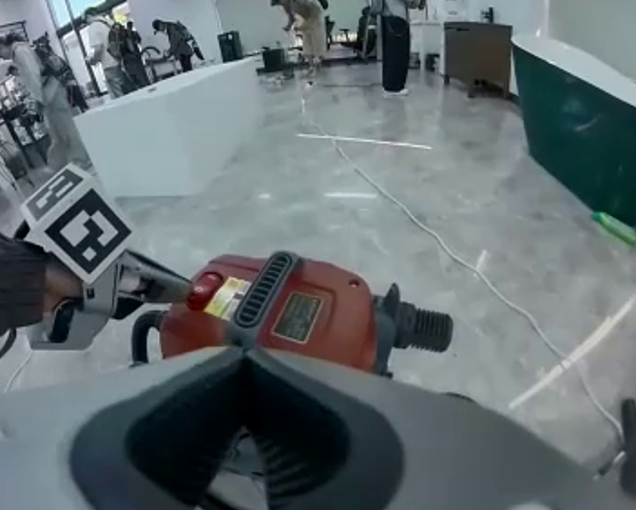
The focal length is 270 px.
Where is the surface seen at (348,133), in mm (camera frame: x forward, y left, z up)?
(1860, -247, 857)

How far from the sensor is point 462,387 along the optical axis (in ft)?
2.089

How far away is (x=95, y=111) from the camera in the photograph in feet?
3.258

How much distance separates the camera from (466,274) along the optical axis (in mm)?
889

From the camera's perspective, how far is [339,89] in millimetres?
3023

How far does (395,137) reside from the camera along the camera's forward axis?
175.7 centimetres

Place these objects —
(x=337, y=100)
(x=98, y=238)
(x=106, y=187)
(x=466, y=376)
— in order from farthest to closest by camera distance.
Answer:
(x=337, y=100) → (x=106, y=187) → (x=466, y=376) → (x=98, y=238)

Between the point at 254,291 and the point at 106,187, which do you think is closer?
the point at 254,291

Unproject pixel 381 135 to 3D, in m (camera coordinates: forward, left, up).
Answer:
(1.796, -0.464, 0.805)

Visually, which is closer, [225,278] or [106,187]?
[225,278]

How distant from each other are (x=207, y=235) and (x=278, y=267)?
35.32 inches

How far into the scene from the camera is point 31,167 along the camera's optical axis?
6.950 ft

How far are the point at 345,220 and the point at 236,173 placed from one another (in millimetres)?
779

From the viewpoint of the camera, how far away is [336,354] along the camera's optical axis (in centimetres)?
26.5

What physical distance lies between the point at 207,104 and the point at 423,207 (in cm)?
126.0

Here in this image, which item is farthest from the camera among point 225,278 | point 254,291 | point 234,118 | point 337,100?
point 337,100

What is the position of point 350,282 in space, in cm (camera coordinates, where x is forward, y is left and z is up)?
(32.8, -3.8, -3.2)

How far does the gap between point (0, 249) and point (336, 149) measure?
5.619 feet

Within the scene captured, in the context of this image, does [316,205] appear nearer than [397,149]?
Yes

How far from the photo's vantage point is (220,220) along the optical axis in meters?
1.164

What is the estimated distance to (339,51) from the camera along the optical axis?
200.71 inches

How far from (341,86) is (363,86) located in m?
0.290

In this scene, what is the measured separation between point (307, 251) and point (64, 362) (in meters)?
0.936
